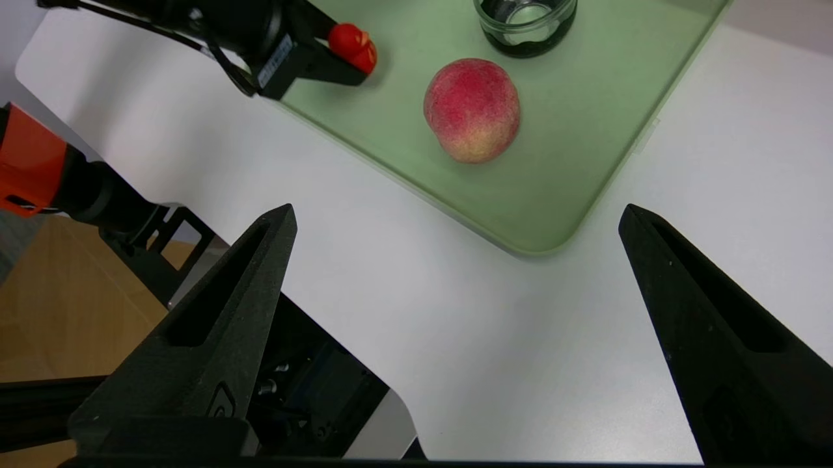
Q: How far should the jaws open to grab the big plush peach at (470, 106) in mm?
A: about 66mm
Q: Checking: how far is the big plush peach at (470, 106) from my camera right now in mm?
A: about 287mm
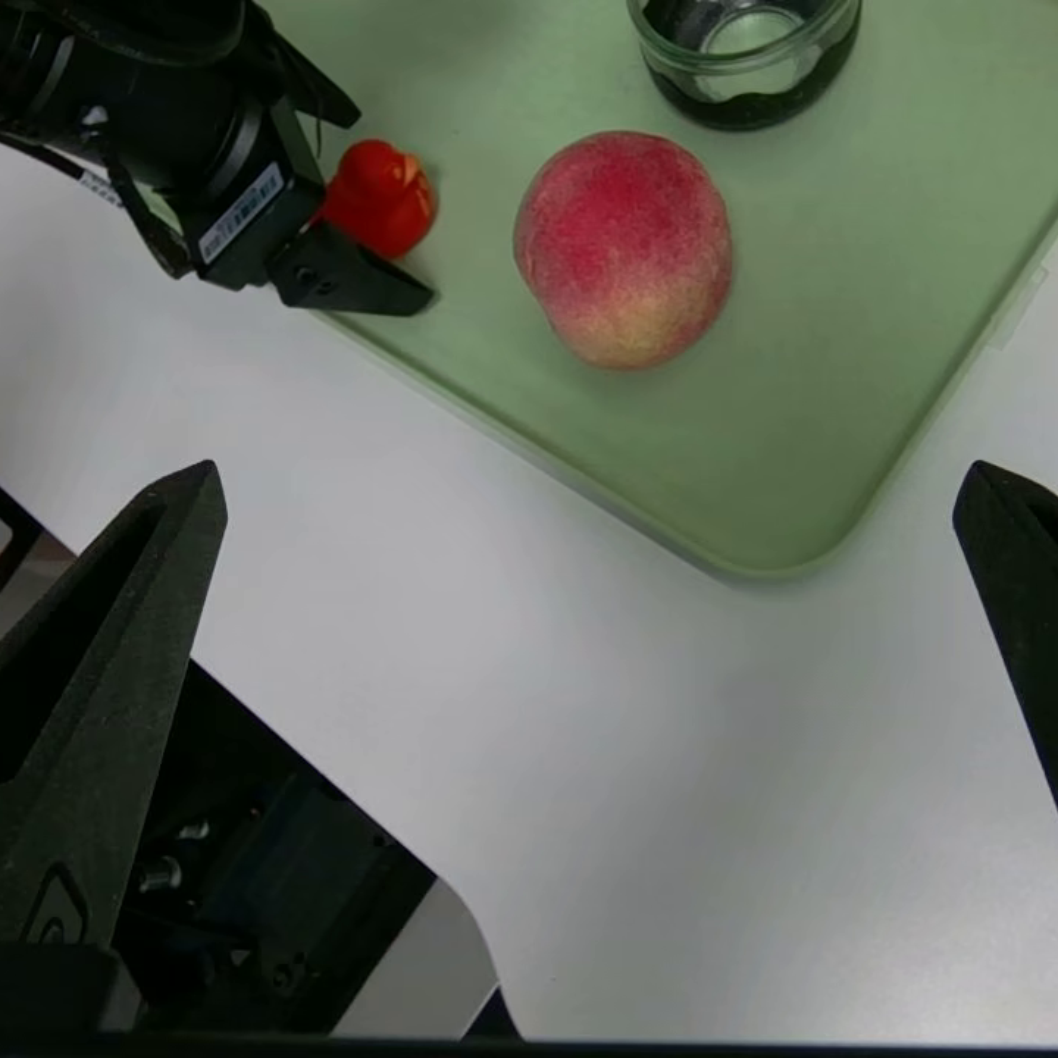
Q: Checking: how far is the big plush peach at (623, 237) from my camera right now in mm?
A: about 286mm
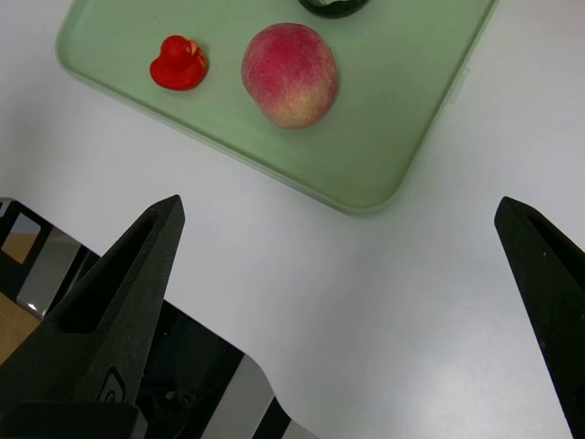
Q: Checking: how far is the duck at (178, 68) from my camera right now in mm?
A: about 351mm
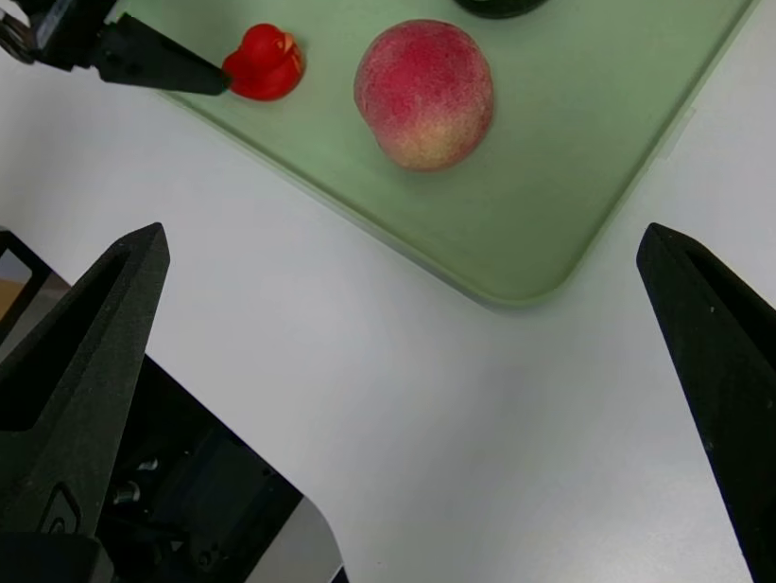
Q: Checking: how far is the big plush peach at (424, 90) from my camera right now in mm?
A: about 289mm
